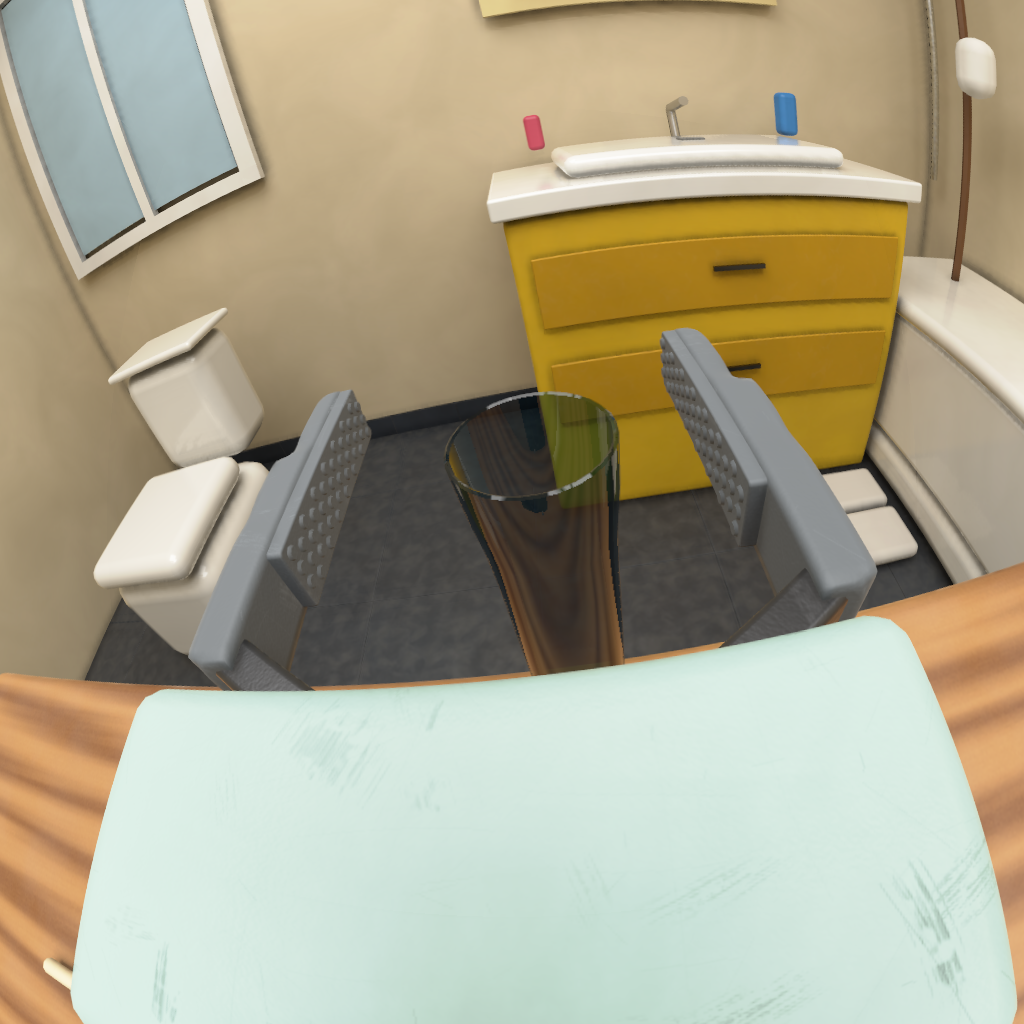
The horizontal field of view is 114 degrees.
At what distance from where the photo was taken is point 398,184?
128.9 cm

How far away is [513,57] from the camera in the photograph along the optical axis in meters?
1.028

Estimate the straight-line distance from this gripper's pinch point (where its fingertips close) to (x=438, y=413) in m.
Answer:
1.776

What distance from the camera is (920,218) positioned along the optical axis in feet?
4.046

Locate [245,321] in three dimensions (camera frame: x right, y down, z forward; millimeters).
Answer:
(-938, -670, 1563)

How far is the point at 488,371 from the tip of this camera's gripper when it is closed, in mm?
1686

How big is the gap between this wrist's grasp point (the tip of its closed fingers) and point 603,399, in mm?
1086

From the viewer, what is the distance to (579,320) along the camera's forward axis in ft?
3.387

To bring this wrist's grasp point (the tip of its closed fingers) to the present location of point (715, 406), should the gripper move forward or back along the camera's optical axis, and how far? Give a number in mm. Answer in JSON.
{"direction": "back", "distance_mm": 38}

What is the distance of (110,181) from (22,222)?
0.451 m

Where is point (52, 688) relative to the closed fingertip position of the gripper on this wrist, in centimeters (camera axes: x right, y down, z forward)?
(-31.1, 15.4, 10.6)

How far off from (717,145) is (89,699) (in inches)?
50.00

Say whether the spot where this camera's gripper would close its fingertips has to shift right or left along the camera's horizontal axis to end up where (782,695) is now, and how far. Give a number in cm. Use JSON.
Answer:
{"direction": "right", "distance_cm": 2.3}

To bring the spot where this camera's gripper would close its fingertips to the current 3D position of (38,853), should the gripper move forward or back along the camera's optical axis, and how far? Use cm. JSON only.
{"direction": "forward", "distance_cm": 2.0}

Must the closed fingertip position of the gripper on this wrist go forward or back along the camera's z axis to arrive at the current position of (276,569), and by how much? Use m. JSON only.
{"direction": "back", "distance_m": 0.041}

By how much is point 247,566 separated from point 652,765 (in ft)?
0.253

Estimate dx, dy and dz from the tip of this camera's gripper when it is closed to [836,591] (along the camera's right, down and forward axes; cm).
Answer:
(4.4, 4.4, -7.2)

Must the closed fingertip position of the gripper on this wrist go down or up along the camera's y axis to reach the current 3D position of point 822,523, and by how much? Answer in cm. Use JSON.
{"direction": "down", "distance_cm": 3.5}

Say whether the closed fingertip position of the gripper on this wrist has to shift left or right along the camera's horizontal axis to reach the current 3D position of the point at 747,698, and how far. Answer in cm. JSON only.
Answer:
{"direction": "right", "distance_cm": 2.0}

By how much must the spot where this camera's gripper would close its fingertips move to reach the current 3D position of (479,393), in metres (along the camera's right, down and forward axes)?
(-0.115, -0.391, 1.683)
